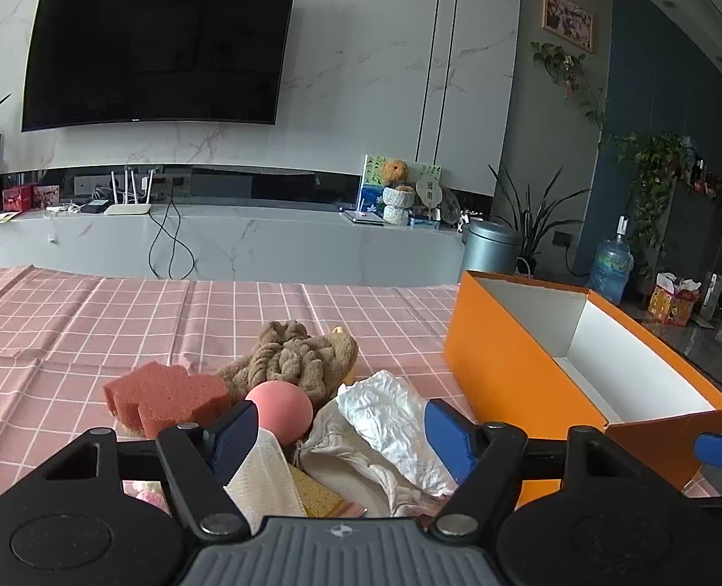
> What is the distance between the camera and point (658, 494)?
roughly 0.05 m
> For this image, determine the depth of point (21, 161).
roughly 1.34 m
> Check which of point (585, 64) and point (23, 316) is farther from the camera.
point (585, 64)
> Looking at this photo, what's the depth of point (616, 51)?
roughly 1.88 m
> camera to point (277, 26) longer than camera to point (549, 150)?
no
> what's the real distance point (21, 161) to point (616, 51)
roughly 3.49 m
